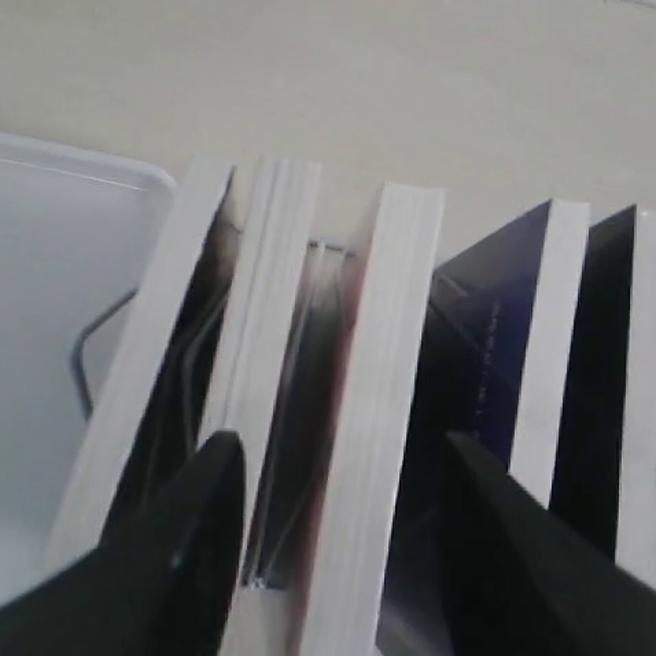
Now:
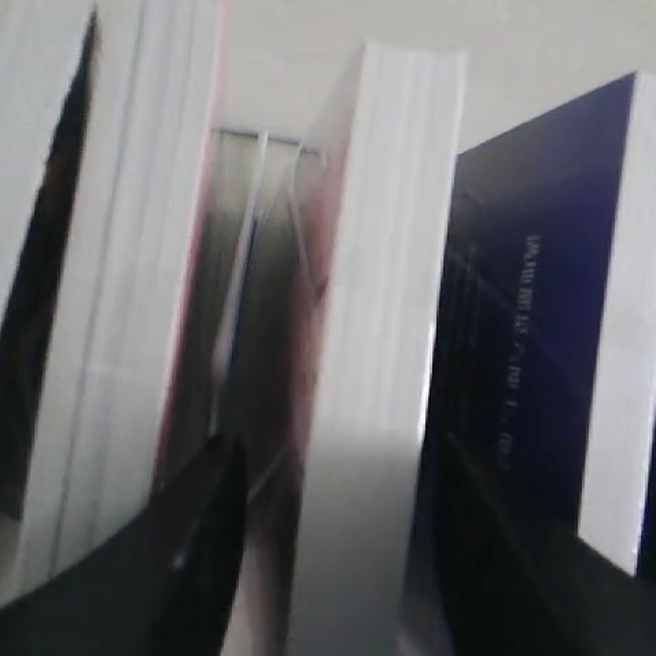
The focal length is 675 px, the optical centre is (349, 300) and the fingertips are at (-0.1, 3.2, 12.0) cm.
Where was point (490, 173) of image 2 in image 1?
[470, 269]
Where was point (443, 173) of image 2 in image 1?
[426, 267]
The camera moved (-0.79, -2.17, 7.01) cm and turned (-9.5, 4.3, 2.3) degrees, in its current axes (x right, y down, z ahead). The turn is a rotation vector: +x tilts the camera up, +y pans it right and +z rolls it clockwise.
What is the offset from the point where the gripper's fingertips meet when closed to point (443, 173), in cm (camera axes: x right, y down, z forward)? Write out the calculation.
In image 1: (426, 267)
Lens distortion: small
With the camera's turn undone = (426, 267) rotated by (9.5, -4.3, -2.3) degrees = (372, 151)
Parallax in x = 372 - 443 = -71 px
Pixels from centre = 372 - 349 = 23 px
Depth = (focal length · move right - pixels from centre · move ahead) / parallax = (675 · (-0.79) - 23 · 7.01) / (-71) = (-533.25 - 161.23) / (-71) = -694.48 / (-71) = 9.8 cm
Right of the camera = (x - centre x) · depth / focal length = (443 - 349) · 9.8 / 675 = 1.4 cm
Down from the camera = (y - centre y) · depth / focal length = (173 - 300) · 9.8 / 675 = -1.8 cm
Offset = (right, down, depth) - fingertips = (1.4, -1.8, 9.8) - (-0.1, 3.2, 12.0) = (1.5, -5.0, -2.2) cm
Between the fingers? no
